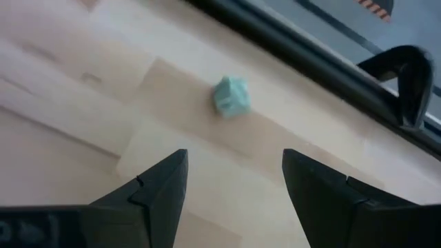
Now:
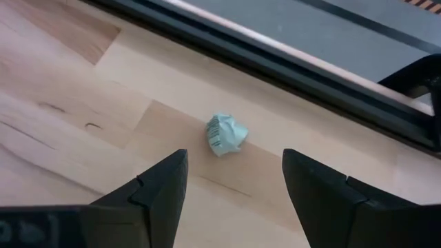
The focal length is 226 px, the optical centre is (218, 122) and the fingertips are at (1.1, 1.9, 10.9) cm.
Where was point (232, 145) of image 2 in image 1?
[243, 108]
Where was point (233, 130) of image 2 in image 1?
[246, 93]
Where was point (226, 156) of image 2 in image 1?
[232, 118]
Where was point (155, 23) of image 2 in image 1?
out of view
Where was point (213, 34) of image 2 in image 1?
out of view
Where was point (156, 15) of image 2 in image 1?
out of view
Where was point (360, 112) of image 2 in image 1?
[341, 87]
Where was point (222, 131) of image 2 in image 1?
[233, 93]
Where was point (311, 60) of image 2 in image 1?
[306, 35]
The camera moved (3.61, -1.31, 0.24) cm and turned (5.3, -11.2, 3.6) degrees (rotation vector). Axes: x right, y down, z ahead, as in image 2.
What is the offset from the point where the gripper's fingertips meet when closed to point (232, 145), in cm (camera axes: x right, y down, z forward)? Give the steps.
Same point in image 1: (243, 108)
Lens distortion: small
With the camera's turn undone = (243, 108) rotated by (-5.3, 11.2, -3.6) degrees = (289, 126)
Shift in x = 289 − 232 = 57 px
Pixels from centre = 289 − 218 = 71 px
Depth = (focal length × move right − pixels from centre × move ahead) ÷ shift = (226 × 3.61 − 71 × 0.24) ÷ 57 = (815.86 − 17.04) ÷ 57 = 798.82 ÷ 57 = 14.0 cm
Right of the camera = (x − centre x) × depth ÷ focal length = (232 − 218) × 14.0 ÷ 226 = 0.9 cm
Down from the camera = (y − centre y) × depth ÷ focal length = (145 − 122) × 14.0 ÷ 226 = 1.4 cm
From the fingertips = (right, down, depth) − fingertips = (0.9, 1.4, 14.0) − (1.1, 1.9, 10.9) = (-0.2, -0.5, 3.1) cm
Would closing now pinch that exact spot? no
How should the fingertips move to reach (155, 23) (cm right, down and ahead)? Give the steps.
Same point in image 1: out of view, so can't triangulate
Depth ≈ 18.8 cm
Right of the camera = (x − centre x) × depth ÷ focal length = (155 − 218) × 18.8 ÷ 226 = -5.2 cm
Down from the camera = (y − centre y) × depth ÷ focal length = (23 − 122) × 18.8 ÷ 226 = -8.2 cm
From the fingertips = (right, down, depth) − fingertips = (-5.2, -8.2, 18.8) − (1.1, 1.9, 10.9) = (-6.3, -10.1, 7.9) cm
Would closing now pinch that exact spot? no
